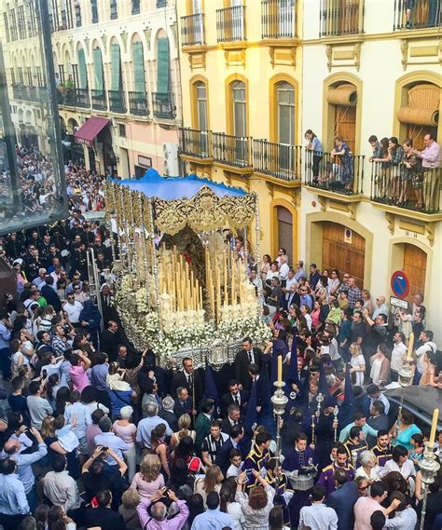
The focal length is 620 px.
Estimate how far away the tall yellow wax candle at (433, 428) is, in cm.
530.7
